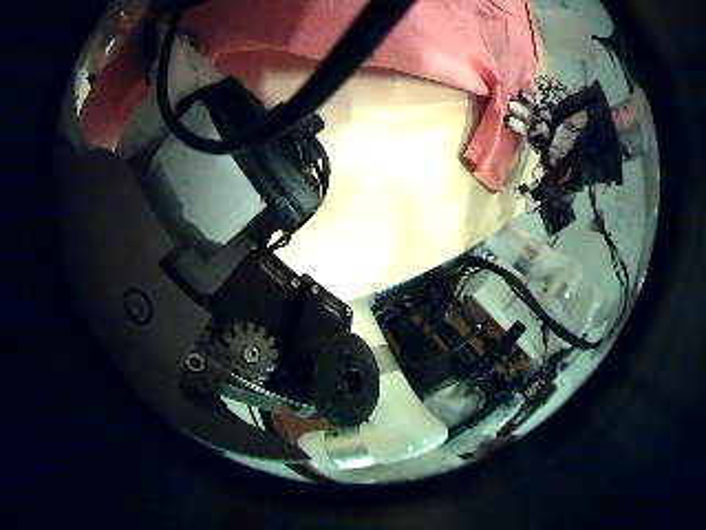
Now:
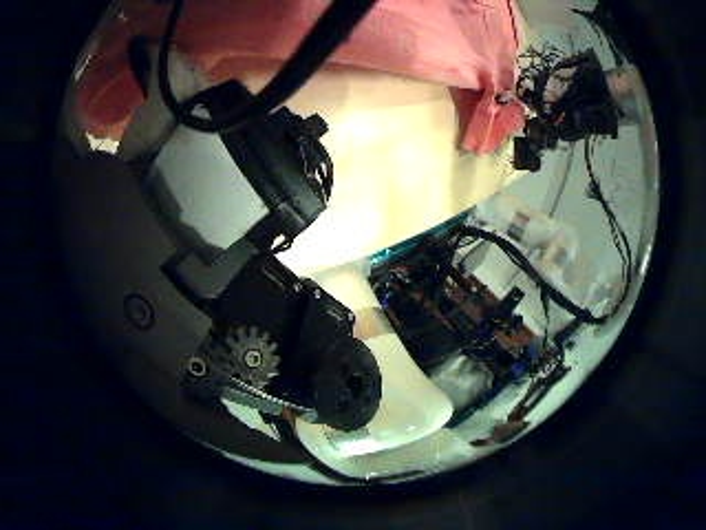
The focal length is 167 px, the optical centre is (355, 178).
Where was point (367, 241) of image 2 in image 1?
[376, 276]
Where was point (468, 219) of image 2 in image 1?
[475, 251]
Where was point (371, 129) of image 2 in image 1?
[397, 171]
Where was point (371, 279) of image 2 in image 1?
[374, 307]
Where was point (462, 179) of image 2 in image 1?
[476, 217]
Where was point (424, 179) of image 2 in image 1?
[442, 219]
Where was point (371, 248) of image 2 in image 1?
[380, 284]
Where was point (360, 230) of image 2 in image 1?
[372, 269]
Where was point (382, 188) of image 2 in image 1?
[400, 230]
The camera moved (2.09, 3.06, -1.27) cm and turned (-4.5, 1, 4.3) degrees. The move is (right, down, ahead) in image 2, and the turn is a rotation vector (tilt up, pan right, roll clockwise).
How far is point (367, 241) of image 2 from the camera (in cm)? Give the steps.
In image 1: (376, 276)
Lens distortion: too large to triangulate
Estimated depth: about 24.2 cm
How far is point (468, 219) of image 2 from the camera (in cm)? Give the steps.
In image 1: (475, 251)
Lens distortion: too large to triangulate
Estimated depth: about 42.9 cm
